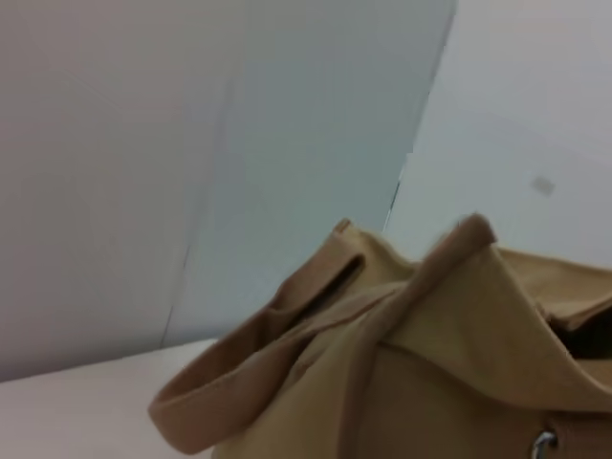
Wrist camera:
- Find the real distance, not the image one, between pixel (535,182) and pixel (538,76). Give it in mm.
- 140 millimeters or so.
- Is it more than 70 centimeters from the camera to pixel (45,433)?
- no
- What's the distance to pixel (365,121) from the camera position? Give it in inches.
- 28.9 inches, roughly.
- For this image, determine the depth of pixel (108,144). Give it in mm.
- Close to 467 millimeters.
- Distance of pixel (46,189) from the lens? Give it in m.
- 0.440 meters from the camera.
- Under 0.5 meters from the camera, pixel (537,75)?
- no
